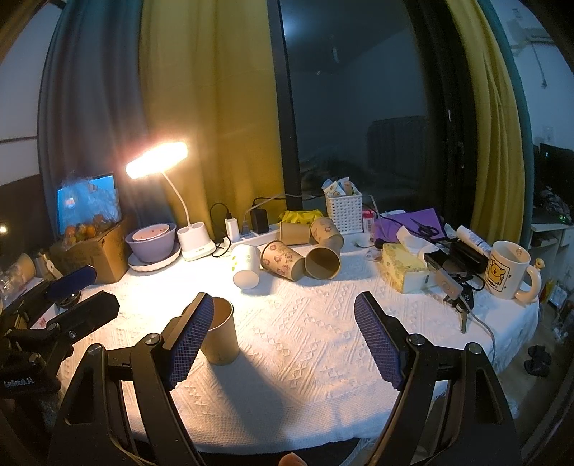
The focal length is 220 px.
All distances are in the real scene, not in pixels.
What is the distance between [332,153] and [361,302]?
2.546 ft

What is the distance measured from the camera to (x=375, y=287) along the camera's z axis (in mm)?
385

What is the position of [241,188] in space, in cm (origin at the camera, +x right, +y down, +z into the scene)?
(-12.5, -13.6, 62.3)

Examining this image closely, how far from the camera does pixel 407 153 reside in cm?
91.0

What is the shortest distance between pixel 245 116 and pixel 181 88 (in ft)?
0.66

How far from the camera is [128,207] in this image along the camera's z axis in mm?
600

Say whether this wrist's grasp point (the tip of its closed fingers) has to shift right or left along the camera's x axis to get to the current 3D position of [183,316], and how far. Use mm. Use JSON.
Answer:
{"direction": "left", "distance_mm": 48}

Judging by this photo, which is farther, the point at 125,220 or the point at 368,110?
the point at 368,110

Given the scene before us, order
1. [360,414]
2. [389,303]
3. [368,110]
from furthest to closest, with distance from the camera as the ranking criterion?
[368,110], [389,303], [360,414]

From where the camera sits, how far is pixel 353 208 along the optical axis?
600 mm

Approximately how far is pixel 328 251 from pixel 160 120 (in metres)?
0.55

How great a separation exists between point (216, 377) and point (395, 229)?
52.2 cm

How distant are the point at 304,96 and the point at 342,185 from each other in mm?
390

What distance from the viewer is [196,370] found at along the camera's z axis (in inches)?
9.89

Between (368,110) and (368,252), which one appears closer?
(368,252)

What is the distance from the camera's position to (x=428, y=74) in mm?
732

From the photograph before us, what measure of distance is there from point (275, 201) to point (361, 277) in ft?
1.17

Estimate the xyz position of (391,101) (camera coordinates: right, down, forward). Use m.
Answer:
(0.501, -0.628, 0.818)

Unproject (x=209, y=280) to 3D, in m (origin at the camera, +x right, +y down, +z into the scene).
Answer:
(-0.174, 0.104, 0.482)

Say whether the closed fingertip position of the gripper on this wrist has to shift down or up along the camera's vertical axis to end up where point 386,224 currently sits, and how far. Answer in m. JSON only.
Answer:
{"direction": "up", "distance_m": 0.066}

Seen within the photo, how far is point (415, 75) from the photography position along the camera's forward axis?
0.79 m

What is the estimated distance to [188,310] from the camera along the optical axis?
9.3 centimetres

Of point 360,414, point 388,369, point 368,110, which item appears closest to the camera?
point 388,369

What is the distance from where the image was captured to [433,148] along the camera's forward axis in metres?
0.90

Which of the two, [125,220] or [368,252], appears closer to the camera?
[368,252]

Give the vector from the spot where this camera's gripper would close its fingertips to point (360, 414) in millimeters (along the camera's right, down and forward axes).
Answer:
(83, 163, 45)

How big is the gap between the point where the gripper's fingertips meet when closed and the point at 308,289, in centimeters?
29.9
